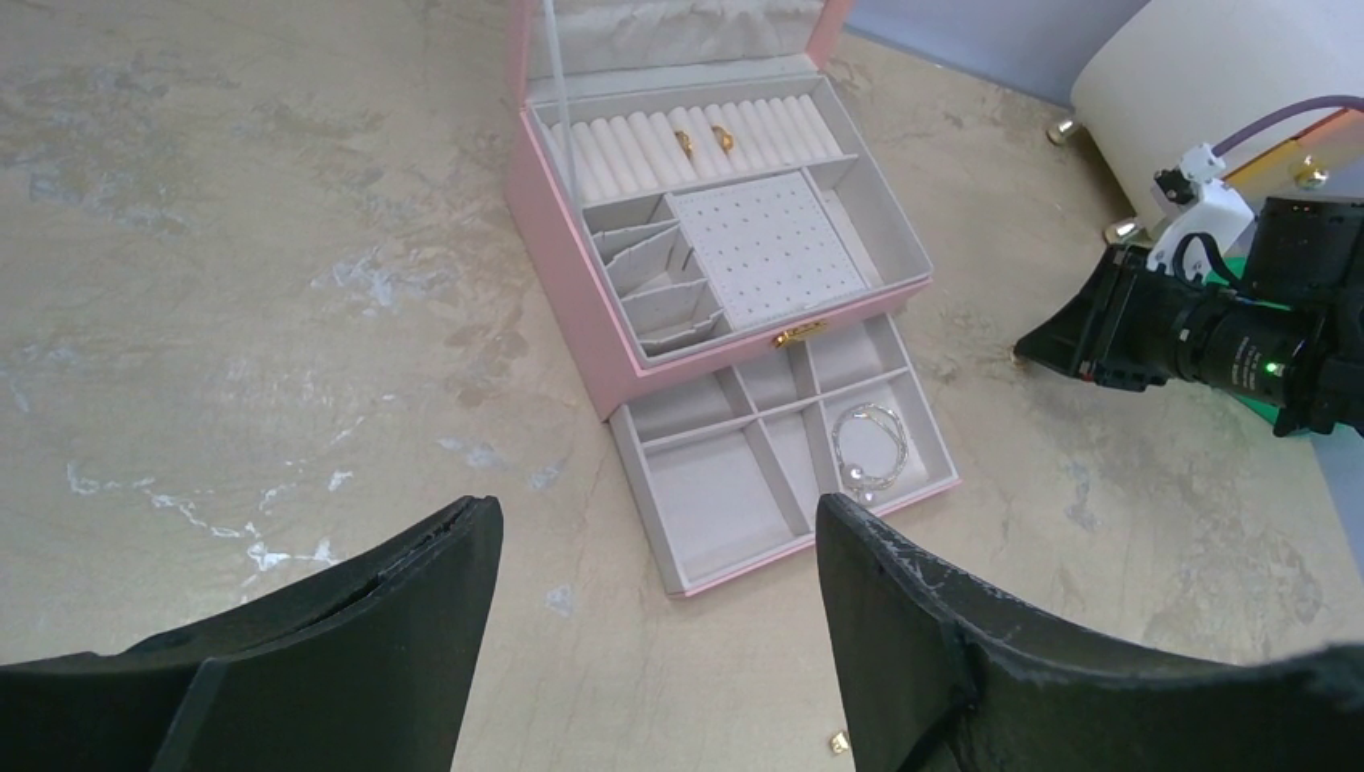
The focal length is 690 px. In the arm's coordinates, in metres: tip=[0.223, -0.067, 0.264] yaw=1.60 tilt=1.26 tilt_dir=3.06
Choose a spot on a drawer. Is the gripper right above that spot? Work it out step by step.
Drawer: pixel (726, 438)
Where the gripper would land: (506, 617)
Gap right in the image ≈ 0.124 m
Gap up in the image ≈ 0.114 m
Image right, in the arm's axes = (cos(yaw), sin(yaw)) = (cos(1.60), sin(1.60)) = (-0.029, 1.000)
Image up, in the arm's axes = (-sin(yaw), cos(yaw)) = (-1.000, -0.029)
Move = gap right · image right + gap up · image up = 0.124 · (-0.029, 1.000) + 0.114 · (-1.000, -0.029) = (-0.118, 0.121) m
Target = tip + move = (0.223, -0.067) + (-0.118, 0.121) = (0.105, 0.054) m
Length of the move = √((-0.118)² + 0.121²) = 0.169 m
Lined up (within 0.02 m)? 0.169 ≥ 0.02, so no
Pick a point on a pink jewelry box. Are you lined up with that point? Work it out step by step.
Pink jewelry box: pixel (723, 304)
Where the gripper would land: (506, 617)
Gap right in the image ≈ 0.093 m
Gap up in the image ≈ 0.167 m
Image right, in the arm's axes = (cos(yaw), sin(yaw)) = (cos(1.60), sin(1.60)) = (-0.029, 1.000)
Image up, in the arm's axes = (-sin(yaw), cos(yaw)) = (-1.000, -0.029)
Move = gap right · image right + gap up · image up = 0.093 · (-0.029, 1.000) + 0.167 · (-1.000, -0.029) = (-0.170, 0.088) m
Target = tip + move = (0.223, -0.067) + (-0.170, 0.088) = (0.053, 0.021) m
Length of the move = √((-0.170)² + 0.088²) = 0.191 m
Lined up (within 0.02 m)? 0.191 ≥ 0.02, so no
